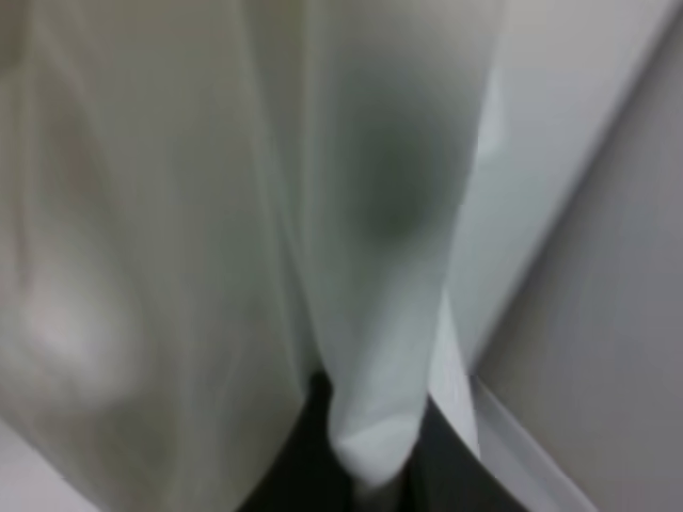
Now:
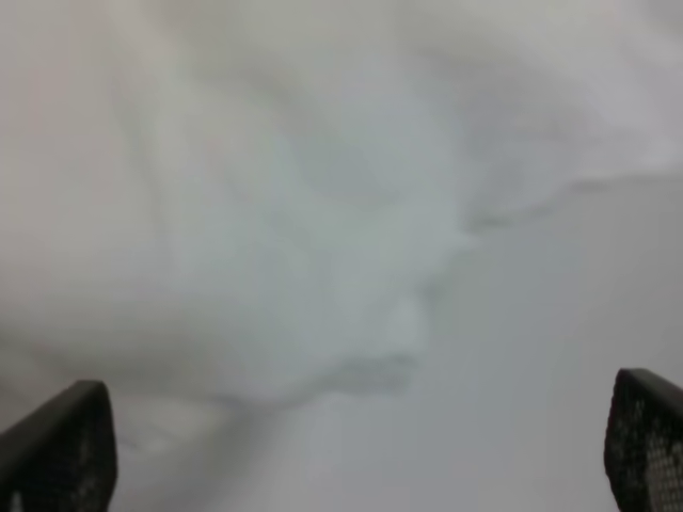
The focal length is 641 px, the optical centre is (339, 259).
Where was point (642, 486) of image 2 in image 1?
on the gripper
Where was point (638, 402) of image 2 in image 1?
on the gripper
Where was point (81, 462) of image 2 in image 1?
on the gripper
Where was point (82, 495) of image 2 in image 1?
on the gripper
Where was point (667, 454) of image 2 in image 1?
on the gripper
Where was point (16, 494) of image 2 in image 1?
on the gripper
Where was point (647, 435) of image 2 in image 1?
on the gripper
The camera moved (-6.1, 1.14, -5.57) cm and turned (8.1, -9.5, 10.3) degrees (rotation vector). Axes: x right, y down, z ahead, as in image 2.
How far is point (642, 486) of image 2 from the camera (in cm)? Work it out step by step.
Match in image 1: it moves with the camera, so can't triangulate
Estimated depth ≈ 10.8 cm
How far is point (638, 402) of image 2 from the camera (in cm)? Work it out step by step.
Match in image 1: it moves with the camera, so can't triangulate
Estimated depth ≈ 10.8 cm
